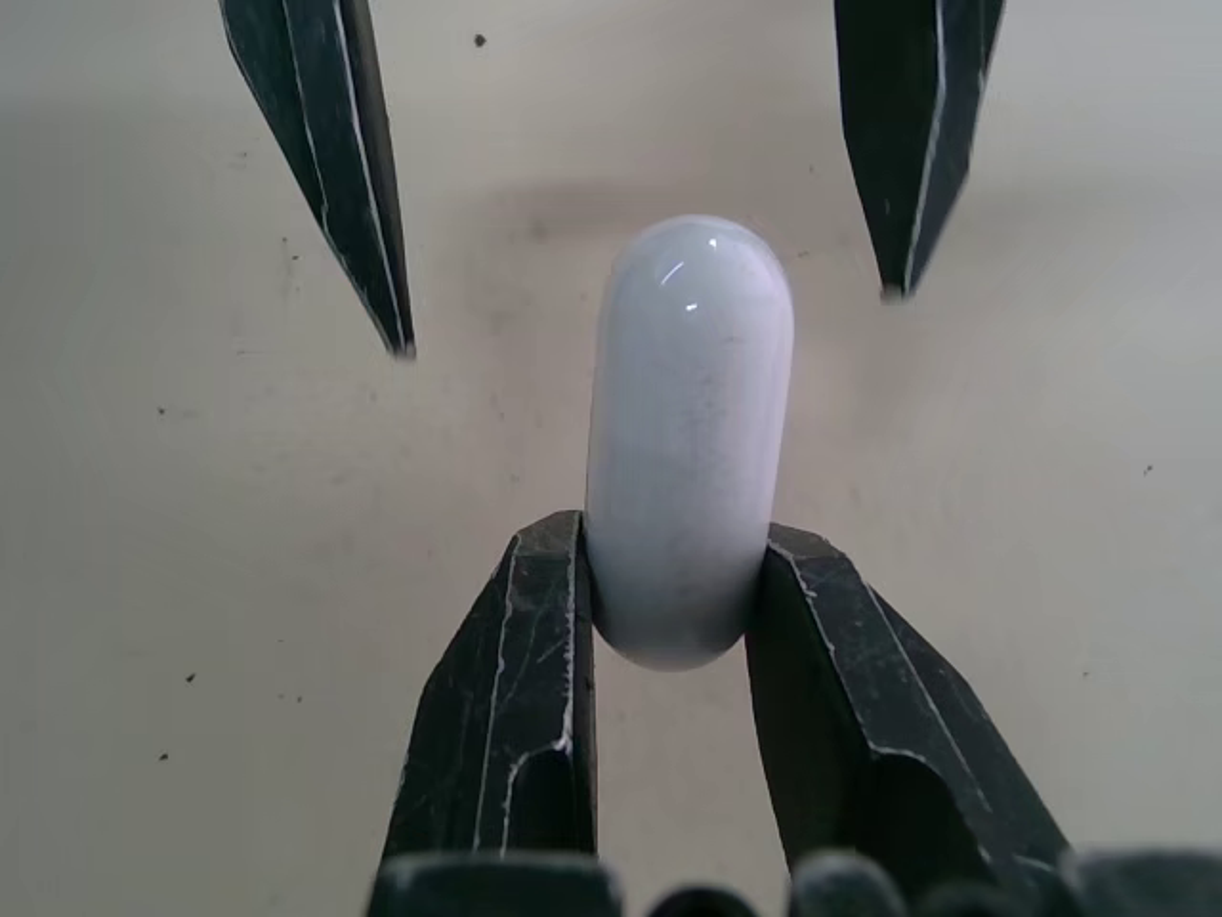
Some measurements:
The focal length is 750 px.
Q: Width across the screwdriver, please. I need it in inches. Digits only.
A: No screwdriver visible
Q: Planning a pinch grasp on the white earbud case: how wide is it (inches)? Digits only.
A: 0.8
